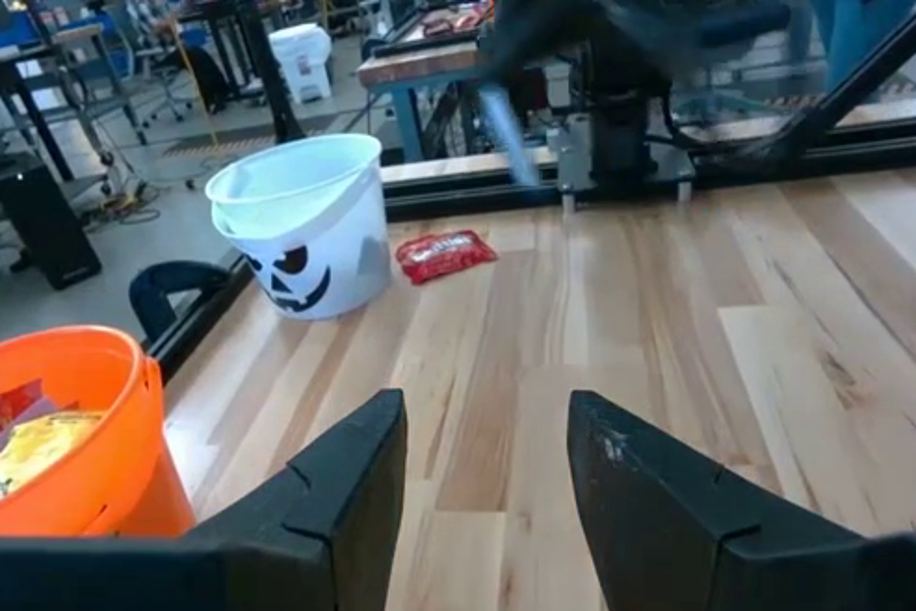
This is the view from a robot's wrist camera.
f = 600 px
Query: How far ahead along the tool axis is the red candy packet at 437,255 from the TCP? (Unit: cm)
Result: Approx. 43.3 centimeters.
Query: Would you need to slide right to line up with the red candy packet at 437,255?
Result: no
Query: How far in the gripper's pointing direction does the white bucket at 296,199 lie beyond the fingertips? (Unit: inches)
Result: Still 13.6 inches.
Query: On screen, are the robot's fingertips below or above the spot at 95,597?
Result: The robot's fingertips appear above the spot at 95,597 in the frame.
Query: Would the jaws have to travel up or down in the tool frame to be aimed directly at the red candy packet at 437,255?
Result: Go down.
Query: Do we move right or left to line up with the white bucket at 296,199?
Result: I'm going with left.
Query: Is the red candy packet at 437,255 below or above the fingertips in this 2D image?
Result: The red candy packet at 437,255 appears above the fingertips in the 2D image.
